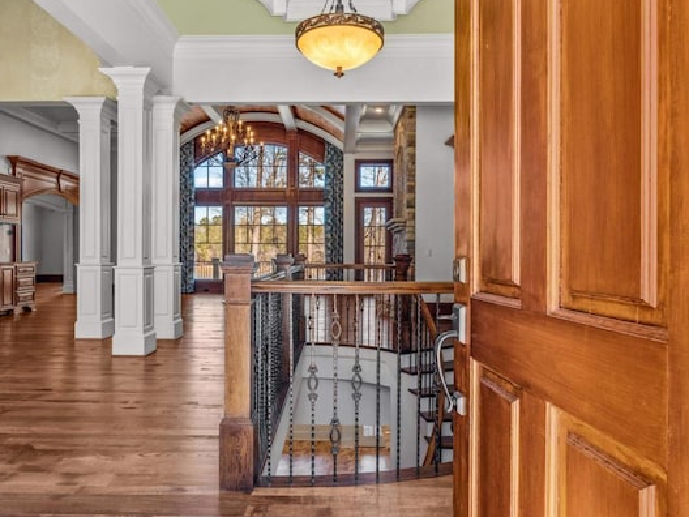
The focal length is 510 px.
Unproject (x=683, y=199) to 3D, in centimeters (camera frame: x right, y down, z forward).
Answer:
(37, -6, 57)

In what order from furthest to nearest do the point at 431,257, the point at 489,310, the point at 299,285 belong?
the point at 431,257
the point at 299,285
the point at 489,310

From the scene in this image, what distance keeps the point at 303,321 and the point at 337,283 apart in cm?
340

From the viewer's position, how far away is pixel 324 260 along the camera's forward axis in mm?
12935

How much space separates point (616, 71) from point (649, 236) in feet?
0.75

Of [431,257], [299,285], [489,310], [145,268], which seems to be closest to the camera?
[489,310]

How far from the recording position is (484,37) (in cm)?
113

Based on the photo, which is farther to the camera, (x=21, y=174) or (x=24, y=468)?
(x=21, y=174)

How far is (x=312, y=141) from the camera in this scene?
13115 mm

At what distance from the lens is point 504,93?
103 cm

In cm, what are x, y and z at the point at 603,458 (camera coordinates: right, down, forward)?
(36, 28, 72)

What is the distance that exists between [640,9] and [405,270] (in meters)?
6.03

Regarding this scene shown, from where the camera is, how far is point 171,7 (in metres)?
4.76

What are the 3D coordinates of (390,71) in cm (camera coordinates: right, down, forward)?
(50, -205, 560)

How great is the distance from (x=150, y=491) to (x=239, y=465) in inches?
15.8

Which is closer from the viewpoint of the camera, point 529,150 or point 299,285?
point 529,150

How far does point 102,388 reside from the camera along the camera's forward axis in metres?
3.77

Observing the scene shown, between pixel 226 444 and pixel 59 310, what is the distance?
7.81 metres

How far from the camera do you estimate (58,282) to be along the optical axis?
1480 centimetres

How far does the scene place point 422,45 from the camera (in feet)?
18.1

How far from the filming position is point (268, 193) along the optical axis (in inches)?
521

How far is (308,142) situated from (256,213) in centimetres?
228

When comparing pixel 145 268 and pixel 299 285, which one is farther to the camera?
pixel 145 268
